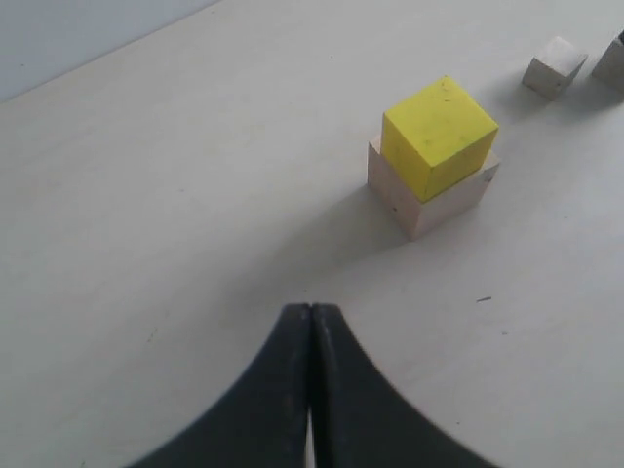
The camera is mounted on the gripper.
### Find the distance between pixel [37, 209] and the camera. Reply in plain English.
Around 51.2 cm.

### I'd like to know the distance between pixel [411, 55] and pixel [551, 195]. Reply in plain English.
Looks like 21.8 cm.

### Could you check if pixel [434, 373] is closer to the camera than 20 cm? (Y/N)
N

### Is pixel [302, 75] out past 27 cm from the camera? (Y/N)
Y

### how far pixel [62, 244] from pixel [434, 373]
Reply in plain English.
~38.1 cm

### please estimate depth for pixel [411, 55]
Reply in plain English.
Its depth is about 55.3 cm.

